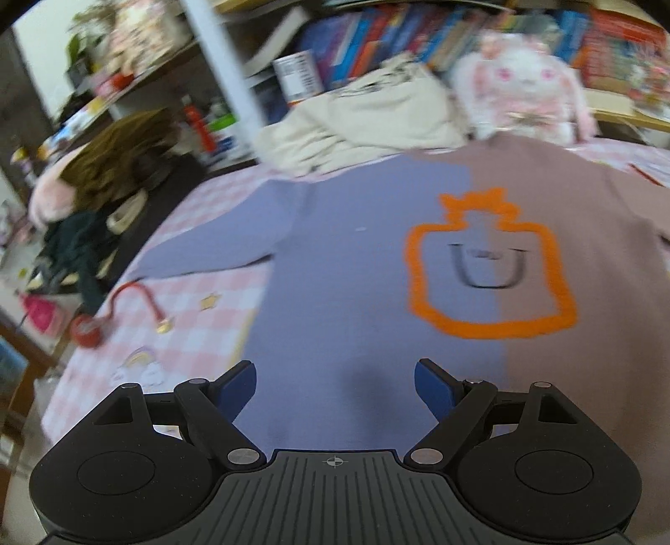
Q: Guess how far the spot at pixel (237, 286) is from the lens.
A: 33.2cm
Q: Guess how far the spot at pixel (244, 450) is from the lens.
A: 6.2cm
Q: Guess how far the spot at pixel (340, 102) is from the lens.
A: 45.0cm
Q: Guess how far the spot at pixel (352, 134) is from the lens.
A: 44.6cm
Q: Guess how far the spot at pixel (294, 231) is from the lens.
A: 34.3cm
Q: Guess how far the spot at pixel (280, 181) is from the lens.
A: 41.1cm
